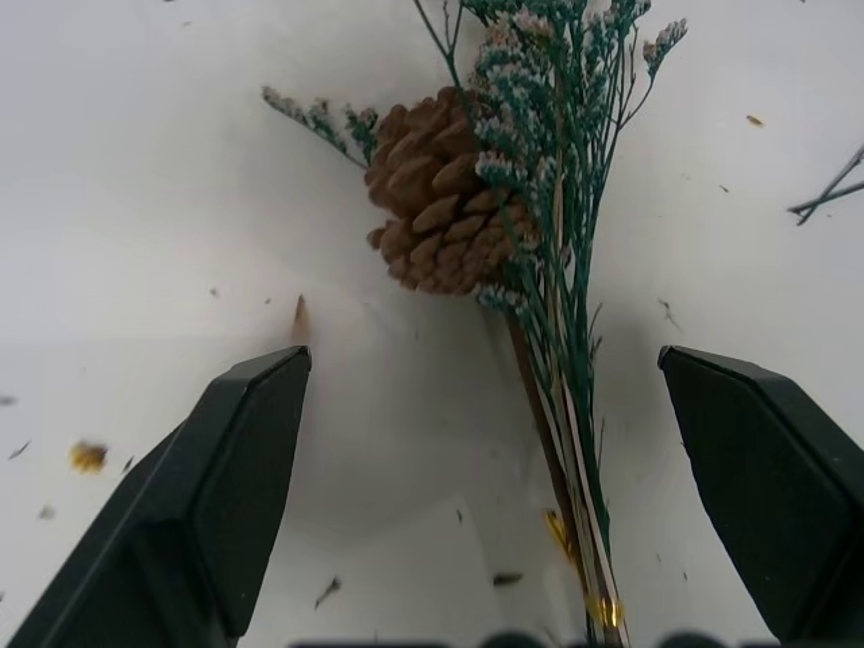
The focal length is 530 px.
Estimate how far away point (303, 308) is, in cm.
11.5
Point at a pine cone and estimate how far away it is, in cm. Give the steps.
Position in the image: (440, 188)
Edge pixels: (367, 237), (474, 173)
Size in the image = sqrt((474 - 367)^2 + (237 - 173)^2) = 125 px
True size ≈ 2.4 cm
Depth = focal length * true size / size in the image = 530 * 2.4 / 125 = 10.2 cm
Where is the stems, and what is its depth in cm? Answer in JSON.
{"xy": [552, 407], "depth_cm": 10.7}
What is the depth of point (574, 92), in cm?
10.4
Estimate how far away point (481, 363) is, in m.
0.116
